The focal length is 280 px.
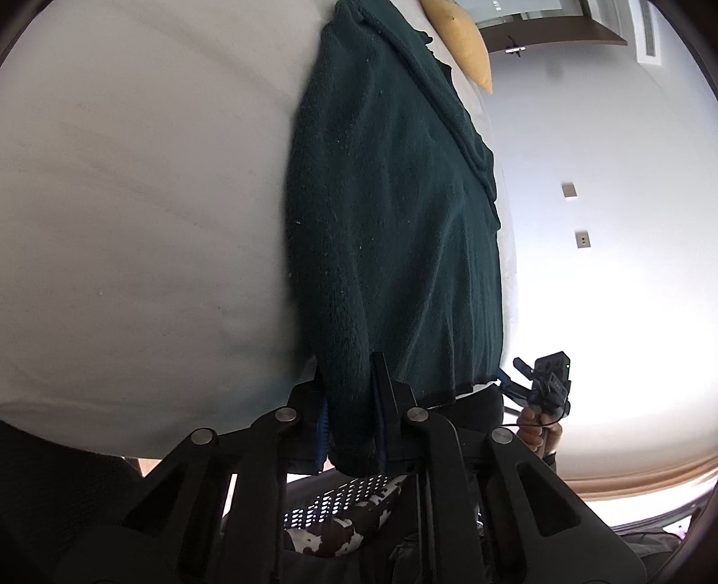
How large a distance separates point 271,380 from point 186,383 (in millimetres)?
39

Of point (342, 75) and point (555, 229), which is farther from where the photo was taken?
point (555, 229)

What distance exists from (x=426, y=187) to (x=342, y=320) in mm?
165

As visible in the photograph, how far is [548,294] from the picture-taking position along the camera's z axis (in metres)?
1.49

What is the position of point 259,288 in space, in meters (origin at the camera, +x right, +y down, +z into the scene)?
(-0.037, -0.001, 0.107)

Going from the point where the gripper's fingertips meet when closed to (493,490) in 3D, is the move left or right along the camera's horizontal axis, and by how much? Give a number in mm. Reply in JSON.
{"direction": "right", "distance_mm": 37}

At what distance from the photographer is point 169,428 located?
0.247 ft

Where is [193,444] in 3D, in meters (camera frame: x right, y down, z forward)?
(-0.044, 0.043, 0.059)

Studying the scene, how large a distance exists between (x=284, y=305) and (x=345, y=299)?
0.087 feet

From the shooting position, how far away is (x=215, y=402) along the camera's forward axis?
0.299 feet

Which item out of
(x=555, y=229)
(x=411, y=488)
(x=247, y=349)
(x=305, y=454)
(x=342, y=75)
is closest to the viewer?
(x=305, y=454)

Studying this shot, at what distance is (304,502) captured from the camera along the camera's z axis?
30.9 centimetres

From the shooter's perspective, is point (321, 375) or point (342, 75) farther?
point (342, 75)

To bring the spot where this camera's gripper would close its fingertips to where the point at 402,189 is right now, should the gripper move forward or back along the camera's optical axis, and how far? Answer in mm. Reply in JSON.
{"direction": "forward", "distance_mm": 64}

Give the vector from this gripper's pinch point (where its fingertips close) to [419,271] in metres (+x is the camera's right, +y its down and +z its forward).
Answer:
(0.050, -0.049, 0.065)

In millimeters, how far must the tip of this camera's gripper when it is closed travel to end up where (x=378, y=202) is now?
98

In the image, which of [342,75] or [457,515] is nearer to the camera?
[457,515]

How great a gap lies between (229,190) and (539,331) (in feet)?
6.40

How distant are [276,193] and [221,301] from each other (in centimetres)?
5.2

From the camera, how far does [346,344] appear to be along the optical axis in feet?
0.36

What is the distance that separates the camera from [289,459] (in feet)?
0.21

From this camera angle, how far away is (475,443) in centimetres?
6.7

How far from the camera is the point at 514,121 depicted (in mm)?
1702

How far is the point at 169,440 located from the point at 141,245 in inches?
2.76

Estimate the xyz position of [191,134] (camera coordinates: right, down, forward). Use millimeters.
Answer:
(-59, -58, 78)

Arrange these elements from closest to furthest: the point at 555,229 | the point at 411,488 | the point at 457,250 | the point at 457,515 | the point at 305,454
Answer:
the point at 457,515 < the point at 305,454 < the point at 457,250 < the point at 411,488 < the point at 555,229

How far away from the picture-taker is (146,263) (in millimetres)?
71
